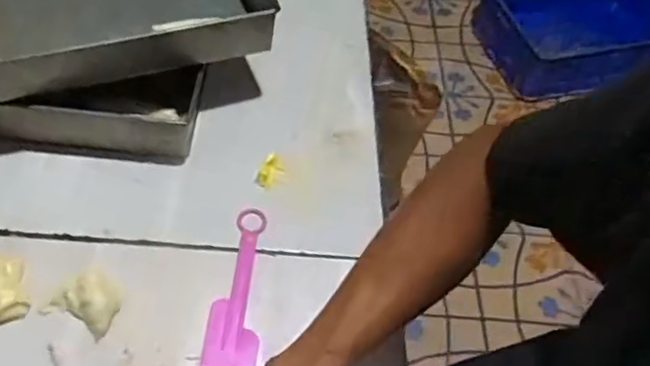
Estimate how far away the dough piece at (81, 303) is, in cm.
53.0
